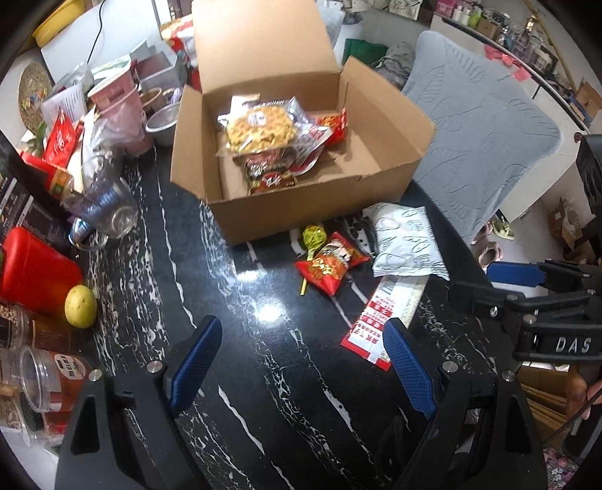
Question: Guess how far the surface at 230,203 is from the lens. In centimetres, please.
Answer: About 19.3 cm.

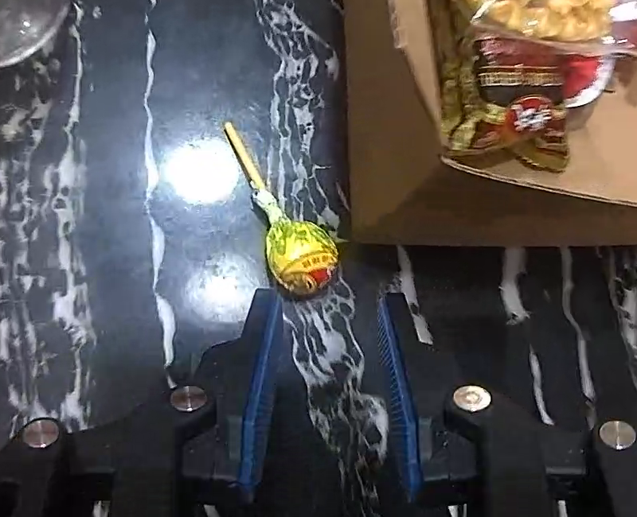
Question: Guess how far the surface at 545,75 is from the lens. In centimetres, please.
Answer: About 17.8 cm.

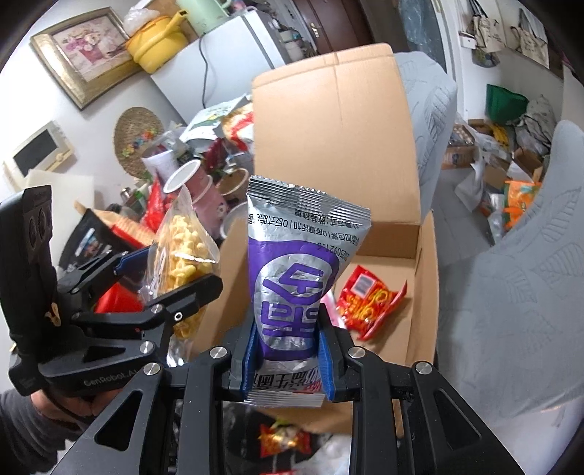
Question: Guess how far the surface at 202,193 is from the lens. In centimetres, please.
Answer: About 38.2 cm.

